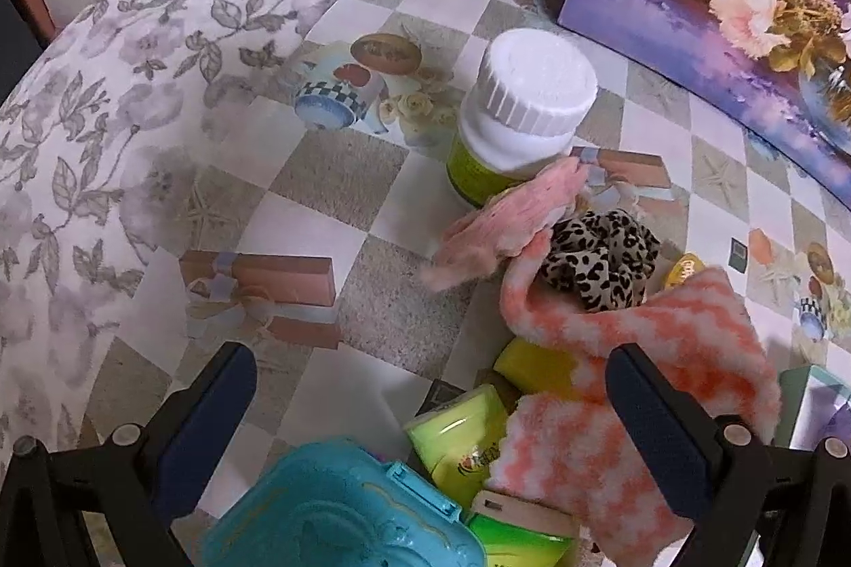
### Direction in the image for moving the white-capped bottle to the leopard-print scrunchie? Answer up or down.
Down

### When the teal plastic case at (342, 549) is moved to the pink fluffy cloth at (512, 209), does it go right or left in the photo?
Right

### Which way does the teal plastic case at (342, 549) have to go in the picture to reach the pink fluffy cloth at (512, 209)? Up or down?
Up

